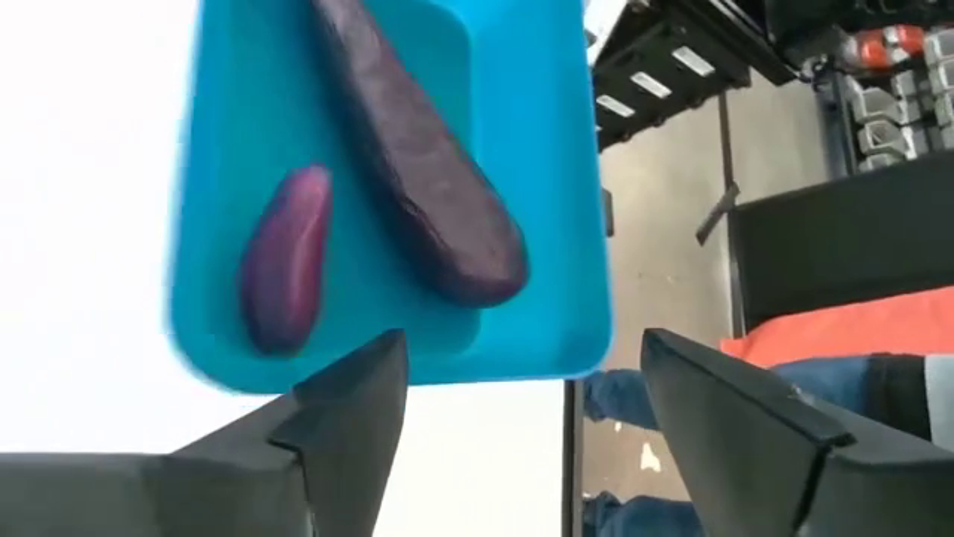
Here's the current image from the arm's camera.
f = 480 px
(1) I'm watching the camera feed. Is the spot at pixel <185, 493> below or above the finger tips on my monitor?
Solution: Below
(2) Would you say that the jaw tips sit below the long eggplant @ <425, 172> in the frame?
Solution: Yes
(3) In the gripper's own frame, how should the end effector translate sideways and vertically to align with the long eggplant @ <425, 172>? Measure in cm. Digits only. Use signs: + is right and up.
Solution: [-3.0, 3.1]
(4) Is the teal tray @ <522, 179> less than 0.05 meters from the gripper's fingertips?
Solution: No
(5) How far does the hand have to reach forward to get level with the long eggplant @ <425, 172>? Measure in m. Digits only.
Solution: 0.073
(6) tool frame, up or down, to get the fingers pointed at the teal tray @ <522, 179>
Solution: up
